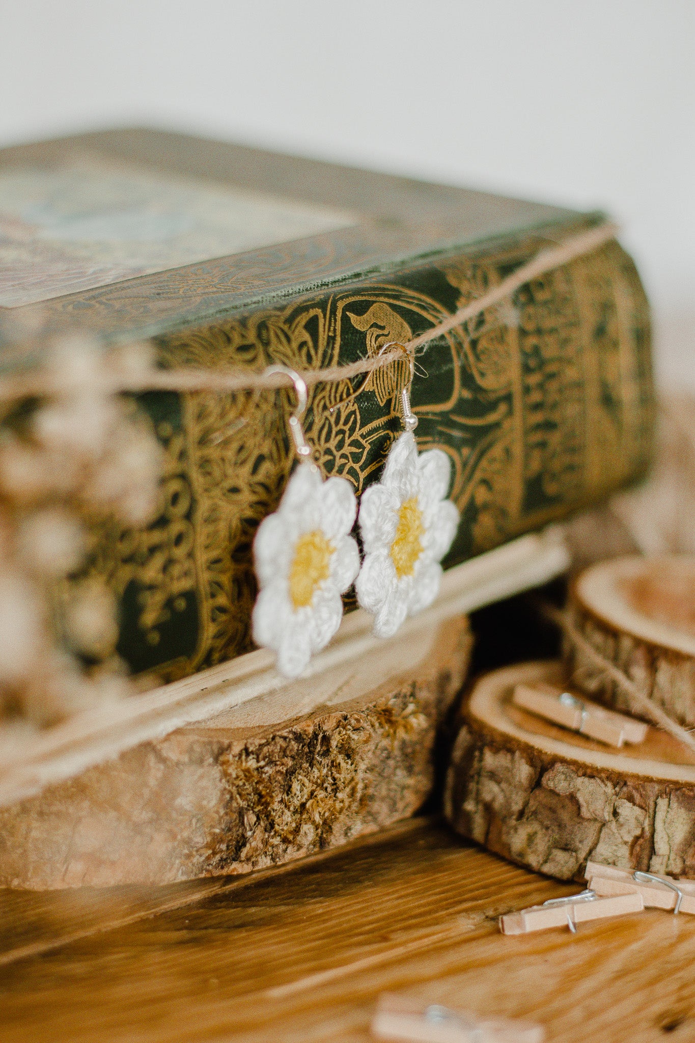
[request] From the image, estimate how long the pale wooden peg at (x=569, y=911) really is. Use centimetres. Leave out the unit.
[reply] 2.6
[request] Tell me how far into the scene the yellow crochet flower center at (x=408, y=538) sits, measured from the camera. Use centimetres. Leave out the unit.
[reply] 28.9
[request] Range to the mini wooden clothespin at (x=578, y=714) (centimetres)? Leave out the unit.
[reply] 29.6
